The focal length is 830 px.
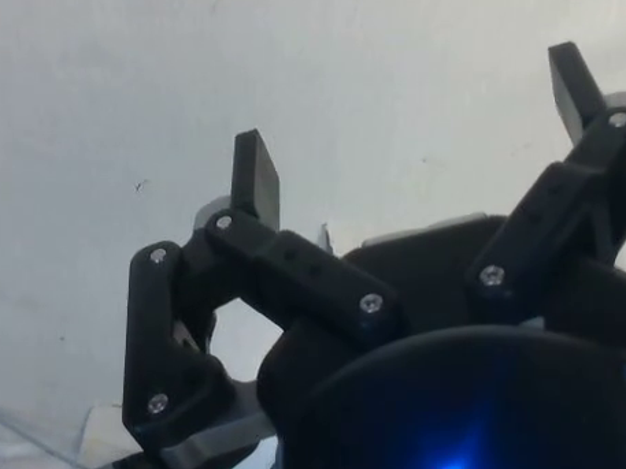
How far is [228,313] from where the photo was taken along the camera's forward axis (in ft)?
2.553

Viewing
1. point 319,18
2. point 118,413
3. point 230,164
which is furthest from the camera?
point 118,413

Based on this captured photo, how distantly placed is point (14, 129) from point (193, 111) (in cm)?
13.8

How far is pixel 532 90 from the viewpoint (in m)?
0.613

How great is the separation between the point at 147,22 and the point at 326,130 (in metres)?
0.155

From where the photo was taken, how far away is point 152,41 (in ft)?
1.907

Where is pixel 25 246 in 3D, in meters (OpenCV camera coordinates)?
(-0.248, 0.011, 0.718)

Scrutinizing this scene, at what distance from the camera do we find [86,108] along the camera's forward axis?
0.619 m

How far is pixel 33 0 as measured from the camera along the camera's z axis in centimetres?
55.9

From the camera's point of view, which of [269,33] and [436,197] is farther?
[436,197]

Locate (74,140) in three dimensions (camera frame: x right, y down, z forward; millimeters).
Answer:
(-183, -73, 639)

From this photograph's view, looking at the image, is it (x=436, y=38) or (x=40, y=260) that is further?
(x=40, y=260)

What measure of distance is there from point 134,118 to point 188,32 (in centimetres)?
8.7

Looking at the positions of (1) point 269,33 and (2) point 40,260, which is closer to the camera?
(1) point 269,33

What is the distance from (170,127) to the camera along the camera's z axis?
632 mm

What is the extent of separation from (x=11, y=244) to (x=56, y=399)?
22.7cm

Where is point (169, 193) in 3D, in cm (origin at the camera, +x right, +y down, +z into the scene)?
(-11.7, -3.4, 67.7)

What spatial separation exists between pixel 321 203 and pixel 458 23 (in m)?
0.188

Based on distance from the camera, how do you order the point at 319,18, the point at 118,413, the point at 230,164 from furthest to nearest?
1. the point at 118,413
2. the point at 230,164
3. the point at 319,18

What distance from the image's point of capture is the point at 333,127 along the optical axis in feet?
2.079

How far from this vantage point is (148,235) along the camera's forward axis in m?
0.709

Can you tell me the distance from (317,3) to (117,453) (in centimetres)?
59.7

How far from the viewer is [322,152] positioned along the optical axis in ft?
2.132
